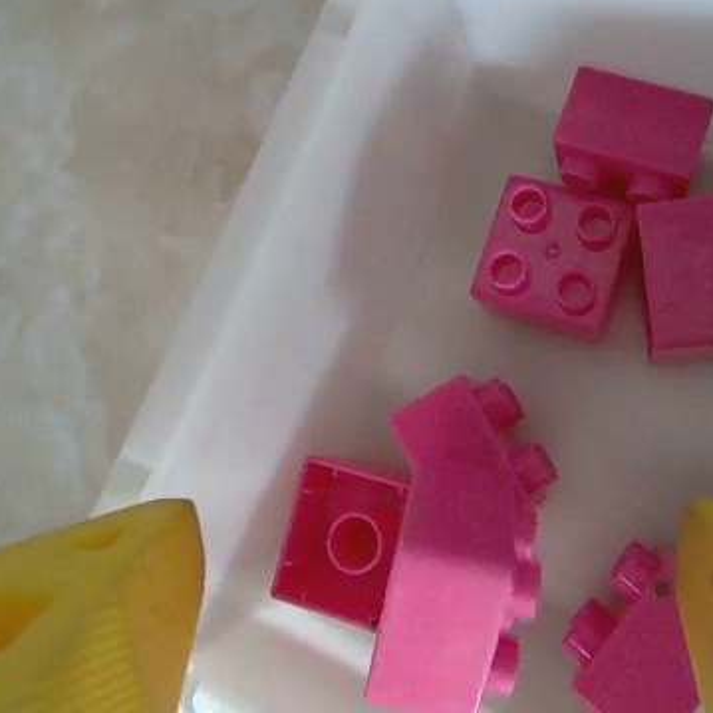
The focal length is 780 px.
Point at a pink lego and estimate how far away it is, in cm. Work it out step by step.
Position in the image: (626, 136)
Edges: (559, 121), (698, 157)
Apparent size = sqrt((698 - 559)**2 + (157 - 121)**2) = 144 px
Real size ~ 3.1 cm
Distance from the camera = focal length * real size / apparent size = 780 * 3.1 / 144 = 16.8 cm
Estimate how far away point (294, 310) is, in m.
0.15
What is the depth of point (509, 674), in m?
0.14
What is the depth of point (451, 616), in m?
0.13
